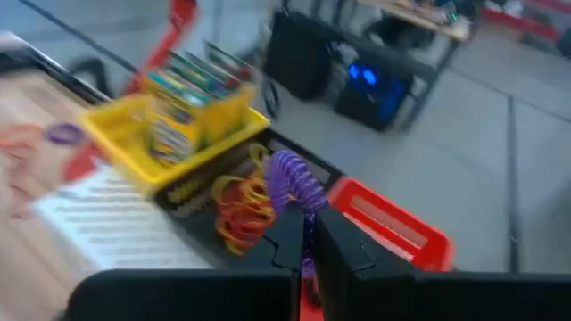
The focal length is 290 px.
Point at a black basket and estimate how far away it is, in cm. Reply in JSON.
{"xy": [183, 199], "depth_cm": 25.7}
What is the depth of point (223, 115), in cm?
27.3
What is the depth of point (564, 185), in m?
2.437
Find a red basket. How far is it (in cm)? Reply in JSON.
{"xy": [415, 241], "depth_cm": 27.4}
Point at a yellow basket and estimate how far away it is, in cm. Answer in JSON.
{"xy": [116, 125], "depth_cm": 29.3}
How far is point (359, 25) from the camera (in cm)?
242.4
